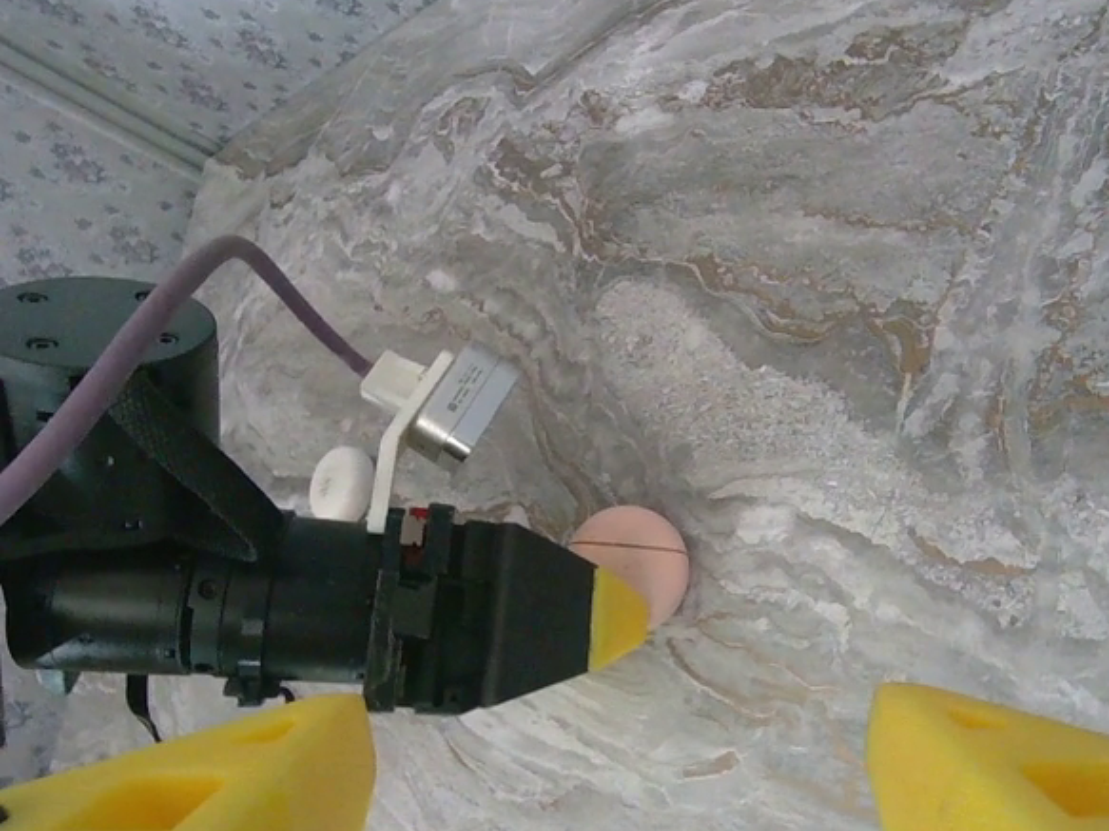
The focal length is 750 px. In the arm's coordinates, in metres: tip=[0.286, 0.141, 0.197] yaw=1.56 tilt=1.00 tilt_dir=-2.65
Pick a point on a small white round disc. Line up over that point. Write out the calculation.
Small white round disc: pixel (339, 491)
Where the gripper would land: (975, 732)
Gap right in the image ≈ -0.318 m
Gap up in the image ≈ 0.140 m
Image right, in the arm's axes = (cos(yaw), sin(yaw)) = (cos(1.56), sin(1.56)) = (0.011, 1.000)
Image up, in the arm's axes = (-sin(yaw), cos(yaw)) = (-1.000, 0.011)
Move = gap right × image right + gap up × image up = -0.318 × (0.011, 1.000) + 0.140 × (-1.000, 0.011) = (-0.143, -0.316) m
Goal = tip + move = (0.286, 0.141) + (-0.143, -0.316) = (0.143, -0.175) m
Length of the move = √((-0.143)² + (-0.316)²) = 0.347 m
Lined up already (within 0.02 m)? 0.347 ≥ 0.02, so no
